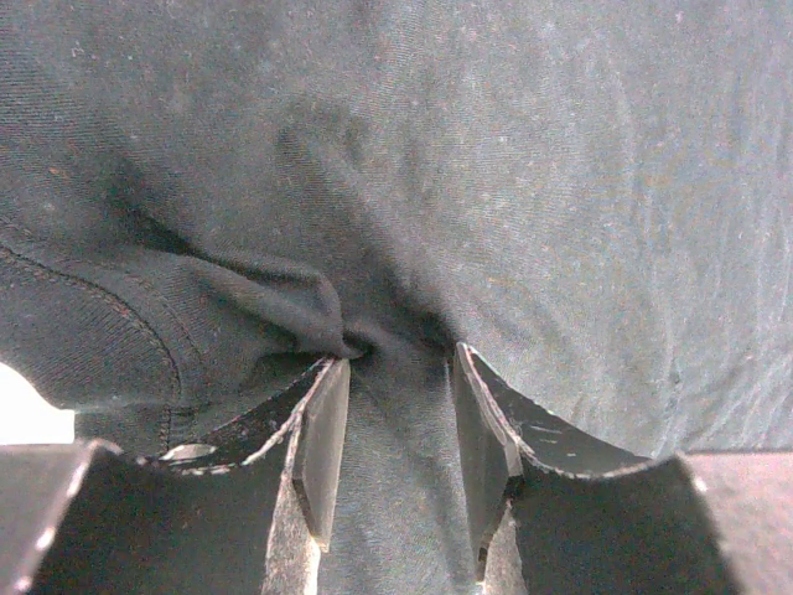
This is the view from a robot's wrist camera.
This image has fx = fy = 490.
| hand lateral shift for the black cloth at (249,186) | Left: 39mm |
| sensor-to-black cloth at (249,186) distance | 128mm |
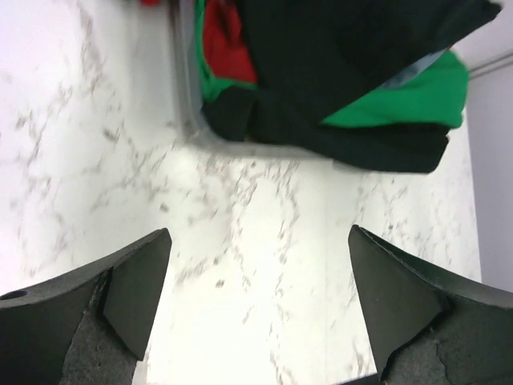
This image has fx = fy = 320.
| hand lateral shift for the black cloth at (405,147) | Right: 210mm |
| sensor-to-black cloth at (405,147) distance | 450mm |
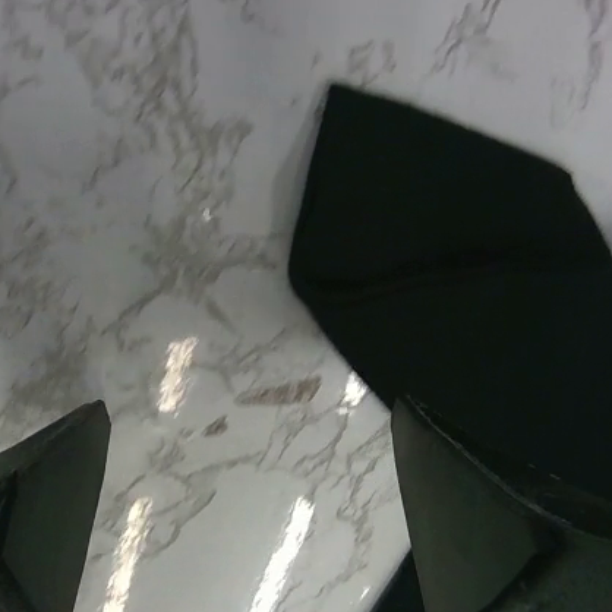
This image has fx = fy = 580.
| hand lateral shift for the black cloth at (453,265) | Right: 58mm |
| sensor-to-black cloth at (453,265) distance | 160mm |
